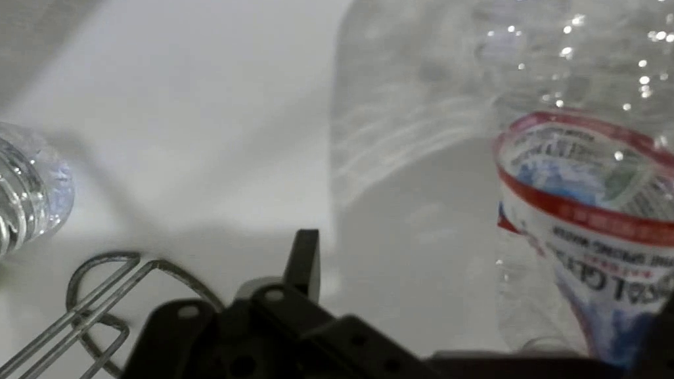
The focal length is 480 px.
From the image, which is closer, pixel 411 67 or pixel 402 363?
pixel 402 363

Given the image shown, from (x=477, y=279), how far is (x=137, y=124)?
0.185m

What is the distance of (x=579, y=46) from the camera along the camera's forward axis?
0.175 metres

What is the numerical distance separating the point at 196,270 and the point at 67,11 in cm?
14.6

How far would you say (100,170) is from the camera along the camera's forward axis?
0.877 ft

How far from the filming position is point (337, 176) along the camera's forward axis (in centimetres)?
22.7

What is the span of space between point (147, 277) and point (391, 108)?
0.611ft

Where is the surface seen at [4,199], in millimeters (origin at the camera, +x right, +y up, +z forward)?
(-159, -5, 239)

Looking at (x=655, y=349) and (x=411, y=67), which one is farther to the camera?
(x=411, y=67)

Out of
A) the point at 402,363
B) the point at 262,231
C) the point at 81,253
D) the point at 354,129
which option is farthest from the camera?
the point at 81,253

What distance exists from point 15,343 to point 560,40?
1.360ft

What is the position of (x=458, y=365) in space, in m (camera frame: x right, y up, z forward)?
(0.023, -0.034, 0.091)

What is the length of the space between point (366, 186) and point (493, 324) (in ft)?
0.314

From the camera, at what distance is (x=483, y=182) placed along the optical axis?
207 mm

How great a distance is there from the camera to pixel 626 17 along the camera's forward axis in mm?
167

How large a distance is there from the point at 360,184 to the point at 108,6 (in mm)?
138

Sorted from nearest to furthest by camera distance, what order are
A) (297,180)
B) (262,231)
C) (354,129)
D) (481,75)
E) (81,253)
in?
1. (481,75)
2. (354,129)
3. (297,180)
4. (262,231)
5. (81,253)

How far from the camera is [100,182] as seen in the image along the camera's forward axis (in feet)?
0.890

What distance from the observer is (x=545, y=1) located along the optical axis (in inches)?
6.80

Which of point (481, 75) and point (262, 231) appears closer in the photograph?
point (481, 75)

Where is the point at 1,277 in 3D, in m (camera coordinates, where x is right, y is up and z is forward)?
(-0.226, -0.060, 0.338)

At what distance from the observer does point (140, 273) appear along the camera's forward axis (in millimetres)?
277

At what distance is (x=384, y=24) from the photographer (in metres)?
0.189
